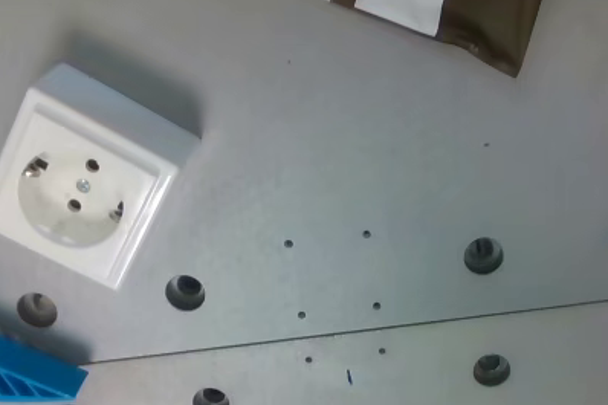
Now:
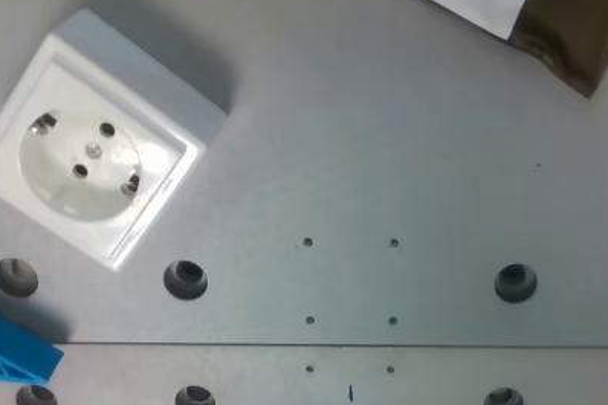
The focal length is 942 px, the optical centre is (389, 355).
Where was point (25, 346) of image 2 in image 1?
[52, 369]
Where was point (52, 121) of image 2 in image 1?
[44, 164]
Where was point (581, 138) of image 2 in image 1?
[520, 115]
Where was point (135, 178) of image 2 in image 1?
[121, 204]
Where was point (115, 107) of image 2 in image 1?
[95, 145]
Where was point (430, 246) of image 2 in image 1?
[399, 233]
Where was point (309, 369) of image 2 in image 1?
[308, 359]
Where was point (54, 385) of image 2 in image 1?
[84, 403]
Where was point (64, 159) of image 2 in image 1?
[59, 196]
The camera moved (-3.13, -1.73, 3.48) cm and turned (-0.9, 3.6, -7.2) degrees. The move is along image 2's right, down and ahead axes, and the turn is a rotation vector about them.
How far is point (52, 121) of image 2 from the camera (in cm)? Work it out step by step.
In image 1: (44, 164)
Lens distortion: small
Corrected for the turn = (44, 164) rotated by (0.9, -3.6, 7.2) degrees = (3, 97)
Shift in x = 3 − 52 = -49 px
Pixels from centre = 3 − 389 = -386 px
Depth = (focal length × move right − pixels from centre × move ahead) / shift = (942 × (-3.13) − (-386) × 3.48) / (-49) = (-2948.46 − (-1343.28)) / (-49) = -1605.18 / (-49) = 32.8 cm
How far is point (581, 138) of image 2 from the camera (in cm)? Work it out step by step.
In image 1: (520, 115)
Lens distortion: small
Corrected for the turn = (520, 115) rotated by (0.9, -3.6, 7.2) degrees = (490, 116)
Shift in x = 490 − 581 = -91 px
Pixels from centre = 490 − 389 = 101 px
Depth = (focal length × move right − pixels from centre × move ahead) / shift = (942 × (-3.13) − 101 × 3.48) / (-91) = (-2948.46 − 351.48) / (-91) = -3299.94 / (-91) = 36.3 cm
